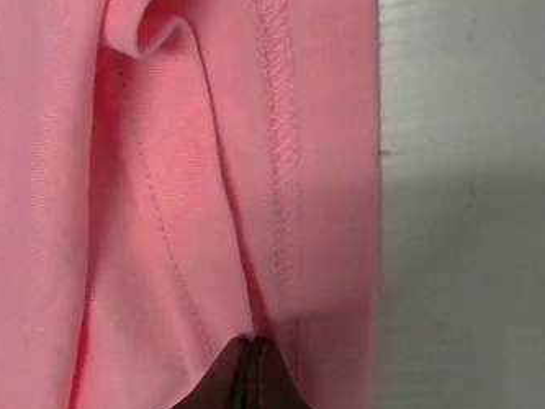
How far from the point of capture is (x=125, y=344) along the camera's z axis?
153 mm

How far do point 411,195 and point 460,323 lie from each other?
0.03m

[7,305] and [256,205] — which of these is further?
[7,305]

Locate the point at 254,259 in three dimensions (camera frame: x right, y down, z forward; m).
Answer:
(-0.004, 0.012, 0.138)

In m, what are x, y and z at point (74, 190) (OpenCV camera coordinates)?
(-0.043, -0.003, 0.141)

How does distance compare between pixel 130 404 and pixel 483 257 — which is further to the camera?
pixel 130 404

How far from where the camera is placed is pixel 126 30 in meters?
0.12

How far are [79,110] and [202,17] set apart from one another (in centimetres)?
3.2

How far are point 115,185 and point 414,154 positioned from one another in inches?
2.53

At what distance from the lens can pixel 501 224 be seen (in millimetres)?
127

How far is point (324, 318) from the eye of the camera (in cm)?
14.0

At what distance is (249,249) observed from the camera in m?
0.14

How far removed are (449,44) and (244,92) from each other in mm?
39

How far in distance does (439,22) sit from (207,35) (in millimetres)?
44

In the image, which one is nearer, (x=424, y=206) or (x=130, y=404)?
(x=424, y=206)

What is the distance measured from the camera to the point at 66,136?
13.7 centimetres

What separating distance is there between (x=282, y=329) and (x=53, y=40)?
0.08 meters

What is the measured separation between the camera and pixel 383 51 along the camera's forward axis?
123 mm

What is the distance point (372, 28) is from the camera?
122mm

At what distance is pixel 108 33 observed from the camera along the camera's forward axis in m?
0.13

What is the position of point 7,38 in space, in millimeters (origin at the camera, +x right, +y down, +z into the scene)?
(-54, -33, 135)
